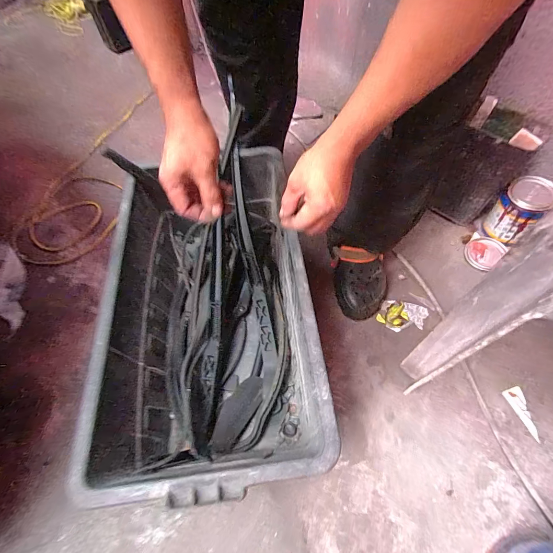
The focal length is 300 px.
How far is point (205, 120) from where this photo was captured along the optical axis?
13.51 inches

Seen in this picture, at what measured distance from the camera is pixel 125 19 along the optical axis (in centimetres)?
28.6

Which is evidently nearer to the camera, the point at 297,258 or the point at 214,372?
the point at 297,258

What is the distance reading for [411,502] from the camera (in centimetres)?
53.4

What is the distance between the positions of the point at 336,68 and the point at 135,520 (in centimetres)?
127.5

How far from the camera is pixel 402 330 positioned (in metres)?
0.69

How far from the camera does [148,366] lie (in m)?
0.53

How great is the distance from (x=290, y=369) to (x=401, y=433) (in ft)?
0.81

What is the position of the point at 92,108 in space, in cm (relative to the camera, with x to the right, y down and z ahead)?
(-80.7, -73.4, 131.9)

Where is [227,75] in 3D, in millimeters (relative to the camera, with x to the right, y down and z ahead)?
(-97, -395, 590)

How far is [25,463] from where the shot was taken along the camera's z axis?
557 mm

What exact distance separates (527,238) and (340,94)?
2.934ft

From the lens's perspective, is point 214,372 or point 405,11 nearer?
point 405,11

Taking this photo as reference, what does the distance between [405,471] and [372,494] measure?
0.07m

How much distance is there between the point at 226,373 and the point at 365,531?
36.3cm

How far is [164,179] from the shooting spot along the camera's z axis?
361 millimetres

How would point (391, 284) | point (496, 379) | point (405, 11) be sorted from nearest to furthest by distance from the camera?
1. point (405, 11)
2. point (496, 379)
3. point (391, 284)

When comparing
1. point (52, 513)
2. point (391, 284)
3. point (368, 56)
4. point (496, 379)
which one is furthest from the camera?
point (368, 56)

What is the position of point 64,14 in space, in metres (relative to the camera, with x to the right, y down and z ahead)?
(-1.246, -1.537, 1.765)

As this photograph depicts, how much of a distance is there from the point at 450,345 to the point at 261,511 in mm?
425

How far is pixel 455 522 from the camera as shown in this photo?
0.52m

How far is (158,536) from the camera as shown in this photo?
50.6cm

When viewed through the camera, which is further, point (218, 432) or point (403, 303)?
point (403, 303)
